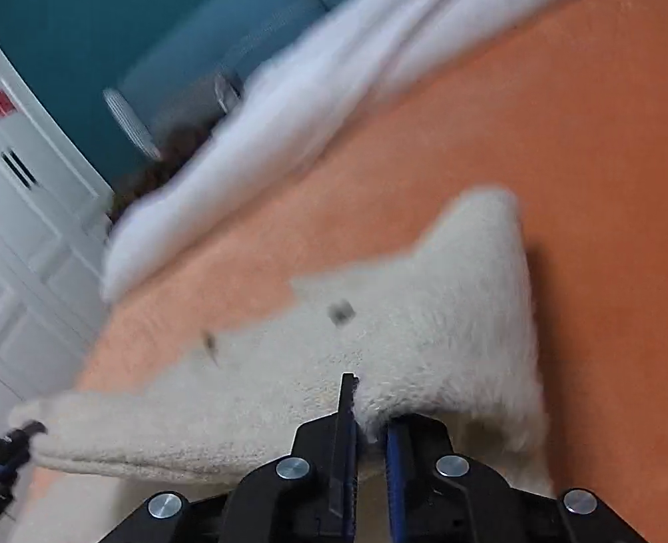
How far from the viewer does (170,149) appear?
3.453 feet

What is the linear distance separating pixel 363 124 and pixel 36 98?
2009 millimetres

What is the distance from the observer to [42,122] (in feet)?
5.433

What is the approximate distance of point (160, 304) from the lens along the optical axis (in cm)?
71.7

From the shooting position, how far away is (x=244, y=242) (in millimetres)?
646

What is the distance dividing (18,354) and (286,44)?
5.026 feet

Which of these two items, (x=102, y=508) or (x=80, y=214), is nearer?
(x=102, y=508)

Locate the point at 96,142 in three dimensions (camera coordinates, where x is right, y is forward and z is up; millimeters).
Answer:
(-1223, 1800, 660)

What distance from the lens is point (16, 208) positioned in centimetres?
137.3

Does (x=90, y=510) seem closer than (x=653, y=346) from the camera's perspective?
No

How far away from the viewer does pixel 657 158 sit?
0.743ft

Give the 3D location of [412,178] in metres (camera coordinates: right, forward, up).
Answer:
(0.086, 0.445, 0.104)

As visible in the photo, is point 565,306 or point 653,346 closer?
point 653,346

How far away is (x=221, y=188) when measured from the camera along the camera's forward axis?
31.49 inches

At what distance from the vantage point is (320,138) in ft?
2.509

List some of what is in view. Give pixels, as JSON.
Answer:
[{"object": "folded sleeve", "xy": [435, 331]}]

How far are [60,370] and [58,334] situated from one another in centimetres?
15.0

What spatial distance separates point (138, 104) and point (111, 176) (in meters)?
0.504
